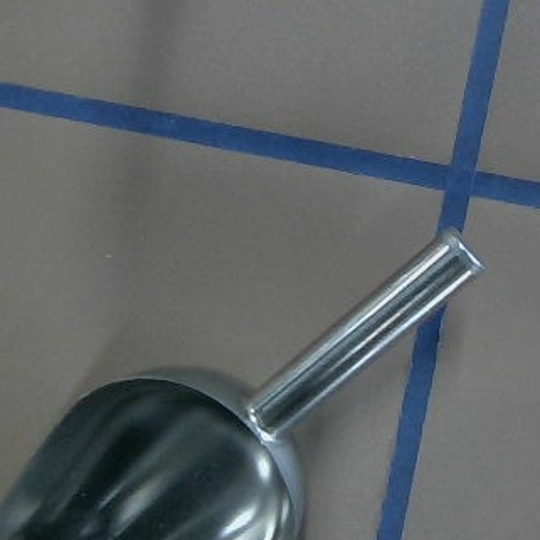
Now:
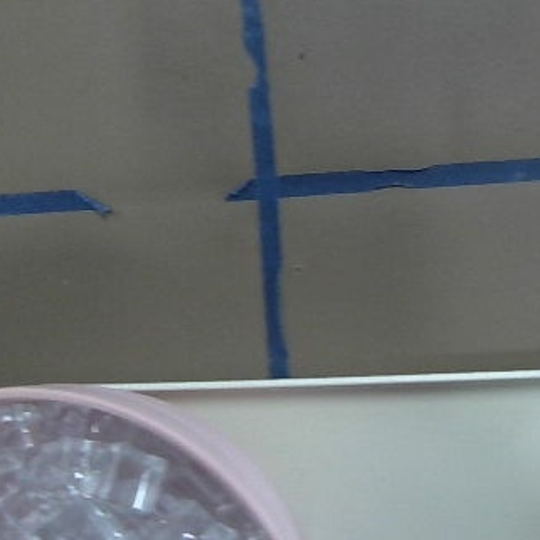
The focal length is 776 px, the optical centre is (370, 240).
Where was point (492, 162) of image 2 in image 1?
out of view
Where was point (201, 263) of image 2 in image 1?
out of view
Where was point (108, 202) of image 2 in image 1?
out of view
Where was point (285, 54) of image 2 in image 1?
out of view
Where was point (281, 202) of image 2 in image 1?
out of view
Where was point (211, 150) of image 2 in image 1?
out of view
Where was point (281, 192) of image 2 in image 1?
out of view
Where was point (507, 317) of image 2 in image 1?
out of view
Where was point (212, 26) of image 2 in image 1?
out of view
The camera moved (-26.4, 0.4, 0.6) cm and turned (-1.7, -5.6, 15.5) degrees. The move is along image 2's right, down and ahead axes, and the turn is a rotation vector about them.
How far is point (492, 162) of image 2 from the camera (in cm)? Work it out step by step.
Match in image 1: out of view, so can't triangulate
Estimated depth ≈ 33.7 cm
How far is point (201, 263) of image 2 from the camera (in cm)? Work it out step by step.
Match in image 1: out of view, so can't triangulate
Estimated depth ≈ 35.9 cm
